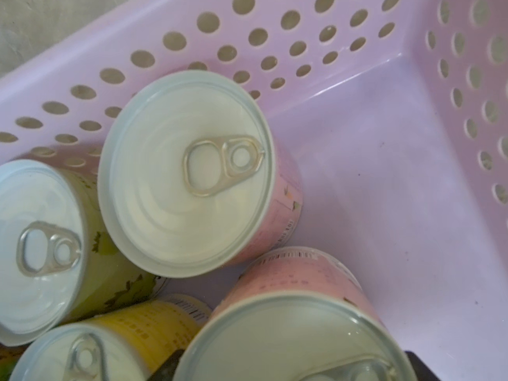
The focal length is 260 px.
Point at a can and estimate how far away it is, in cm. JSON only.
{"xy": [201, 184], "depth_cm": 10.1}
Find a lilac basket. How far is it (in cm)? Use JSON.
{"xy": [433, 101], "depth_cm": 14.1}
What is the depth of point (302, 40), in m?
0.118
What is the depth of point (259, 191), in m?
0.096
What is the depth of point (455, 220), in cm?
13.6
